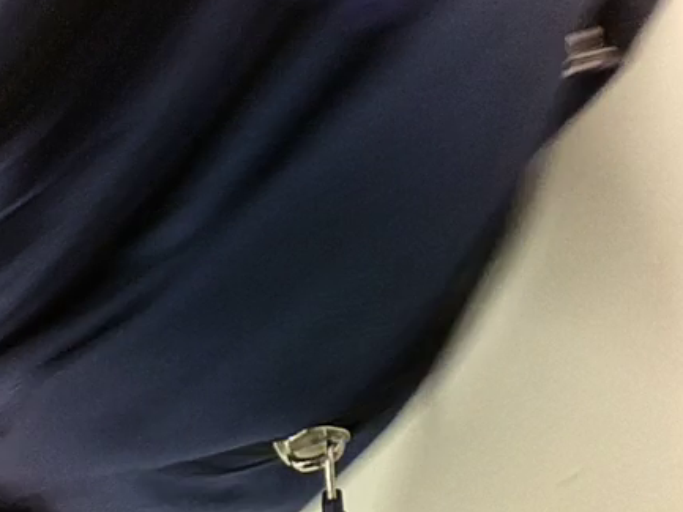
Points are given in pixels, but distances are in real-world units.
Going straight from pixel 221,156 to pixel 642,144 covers 120 millimeters.
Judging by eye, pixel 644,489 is 117 millimeters from the camera.
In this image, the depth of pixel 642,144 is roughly 144 millimeters.
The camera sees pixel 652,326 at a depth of 130 millimeters.
